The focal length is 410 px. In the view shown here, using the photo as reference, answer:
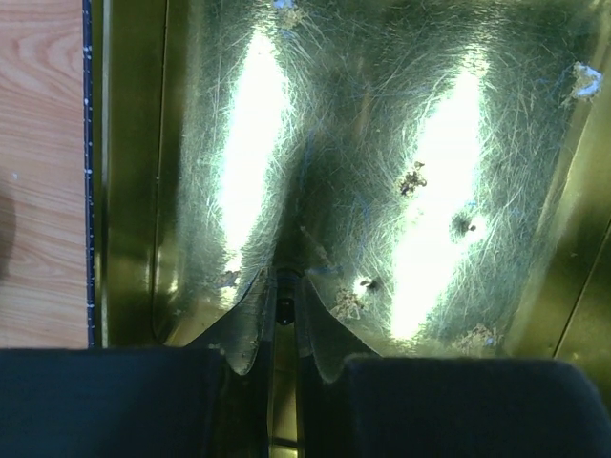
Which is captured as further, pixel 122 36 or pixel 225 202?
pixel 225 202

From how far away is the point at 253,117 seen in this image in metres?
0.15

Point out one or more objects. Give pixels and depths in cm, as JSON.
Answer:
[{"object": "tray", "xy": [133, 143], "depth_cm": 12.6}]

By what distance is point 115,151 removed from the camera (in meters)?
0.12

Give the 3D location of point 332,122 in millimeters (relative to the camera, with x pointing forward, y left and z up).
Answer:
(146, -9, 37)

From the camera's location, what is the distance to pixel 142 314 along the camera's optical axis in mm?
161

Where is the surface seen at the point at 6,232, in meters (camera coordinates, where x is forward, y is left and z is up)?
(0.169, 0.128, -0.001)

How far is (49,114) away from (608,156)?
20.4 cm

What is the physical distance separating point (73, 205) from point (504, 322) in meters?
0.18

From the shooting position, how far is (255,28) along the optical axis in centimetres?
13.7

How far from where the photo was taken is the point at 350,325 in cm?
17.1

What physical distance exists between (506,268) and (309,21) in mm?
115

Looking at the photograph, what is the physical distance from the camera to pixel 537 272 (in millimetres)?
160

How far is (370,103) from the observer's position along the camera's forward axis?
14.3cm

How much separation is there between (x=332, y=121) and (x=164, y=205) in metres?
0.07

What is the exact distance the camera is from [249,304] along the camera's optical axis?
0.356 ft

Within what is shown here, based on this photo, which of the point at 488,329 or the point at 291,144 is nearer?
the point at 291,144

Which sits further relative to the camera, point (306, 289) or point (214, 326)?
point (306, 289)
